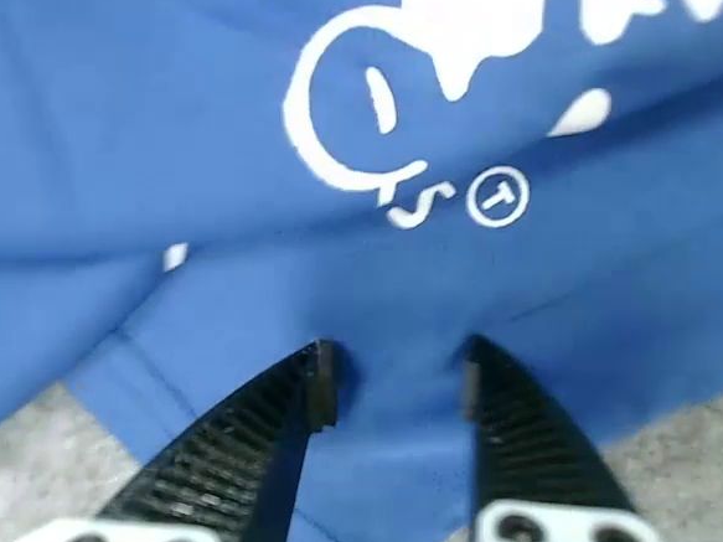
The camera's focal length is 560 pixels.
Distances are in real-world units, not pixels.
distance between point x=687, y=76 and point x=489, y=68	4 cm
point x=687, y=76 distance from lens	11 cm
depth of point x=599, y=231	12 cm
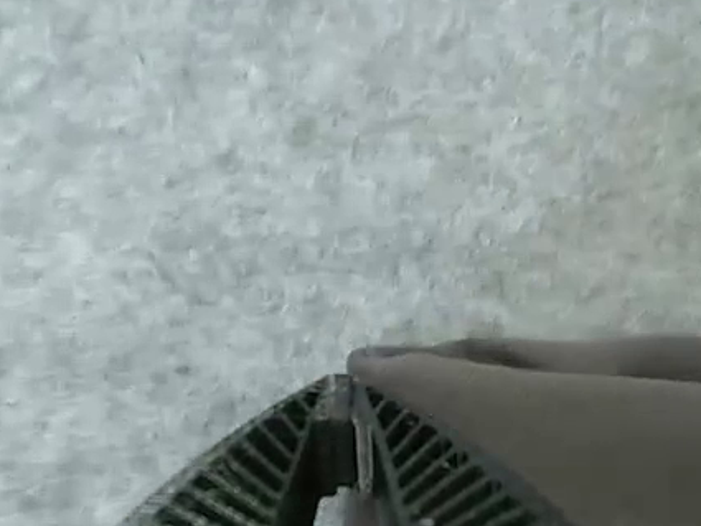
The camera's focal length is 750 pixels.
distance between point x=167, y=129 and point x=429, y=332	7 cm
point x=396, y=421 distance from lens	11 cm
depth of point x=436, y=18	17 cm
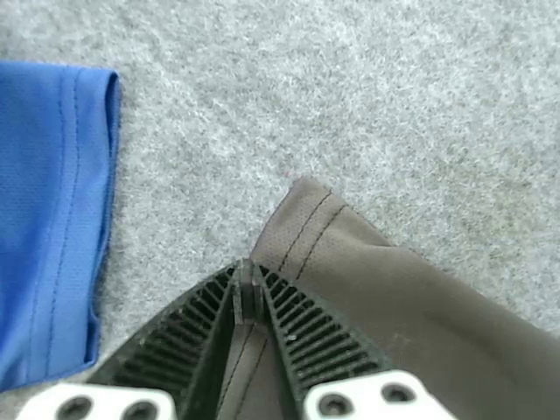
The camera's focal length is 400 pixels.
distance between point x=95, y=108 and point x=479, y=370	16 cm
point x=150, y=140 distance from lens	14 cm
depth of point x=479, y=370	14 cm
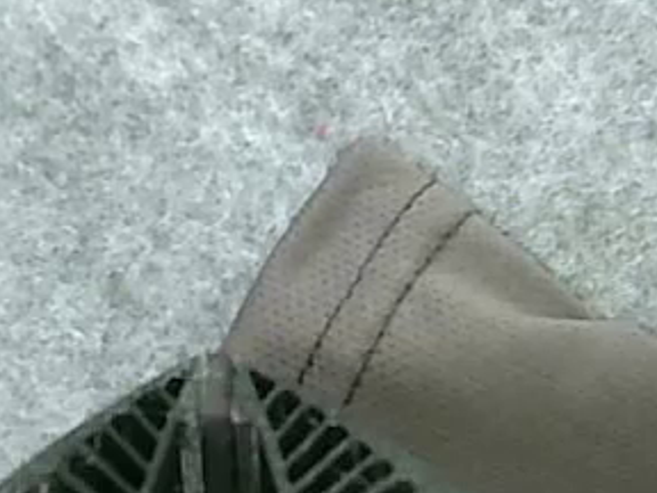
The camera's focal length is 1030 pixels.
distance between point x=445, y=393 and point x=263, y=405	3 cm
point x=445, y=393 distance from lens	14 cm
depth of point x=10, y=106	14 cm
